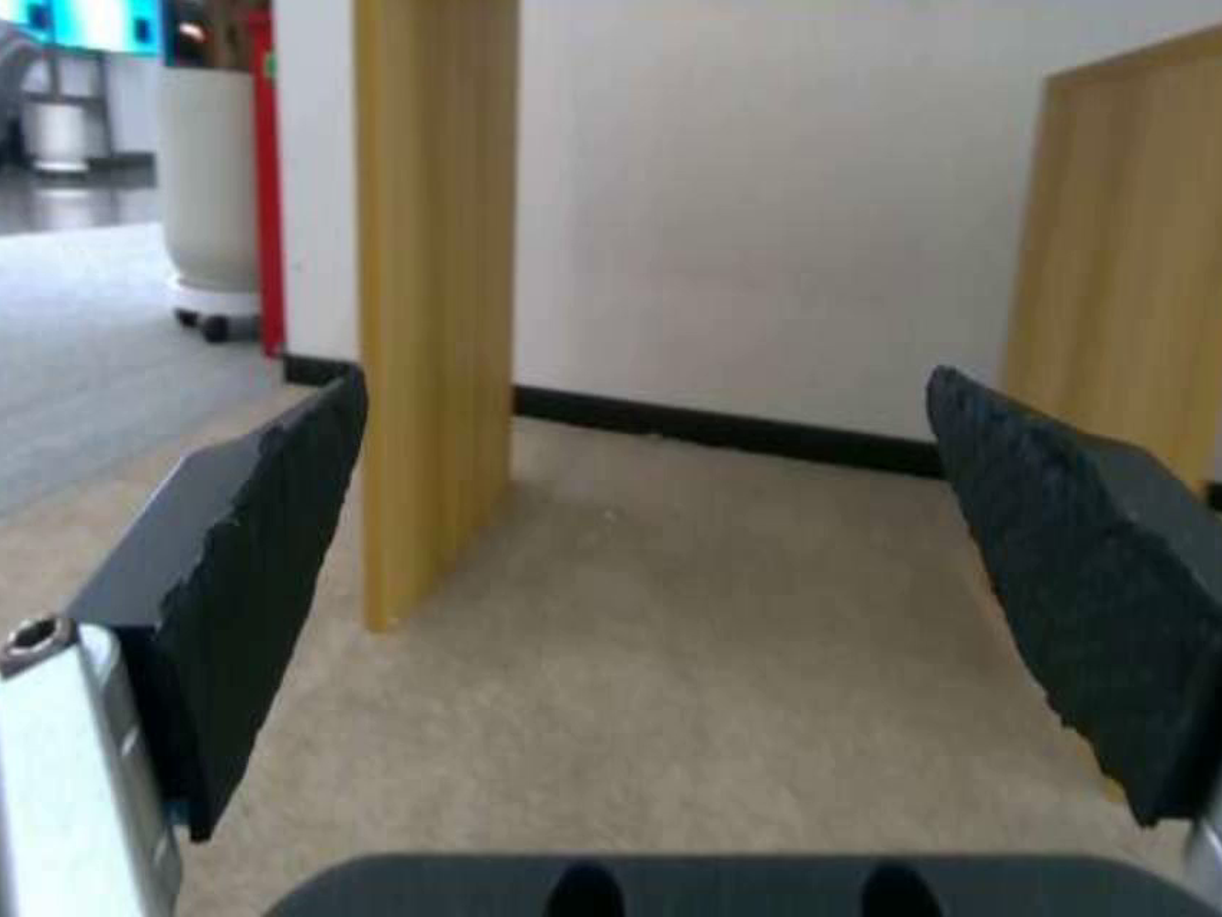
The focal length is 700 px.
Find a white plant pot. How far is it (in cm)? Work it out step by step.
Pixel: (207, 174)
Edges: (160, 192), (256, 190)
Apparent size = sqrt((256 - 160)^2 + (192 - 190)^2) = 96 px
Actual size ≈ 24.3 cm
Depth = focal length * actual size / apparent size = 700 * 24.3 / 96 = 177.2 cm
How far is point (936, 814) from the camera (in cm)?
56.7
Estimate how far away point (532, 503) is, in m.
1.040
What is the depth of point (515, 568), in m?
0.880
